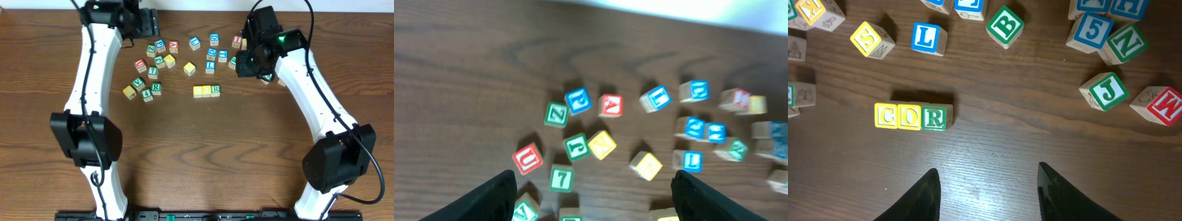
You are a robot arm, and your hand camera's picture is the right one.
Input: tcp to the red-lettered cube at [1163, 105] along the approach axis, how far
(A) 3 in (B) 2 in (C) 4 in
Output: C
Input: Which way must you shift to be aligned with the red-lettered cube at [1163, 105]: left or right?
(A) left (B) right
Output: B
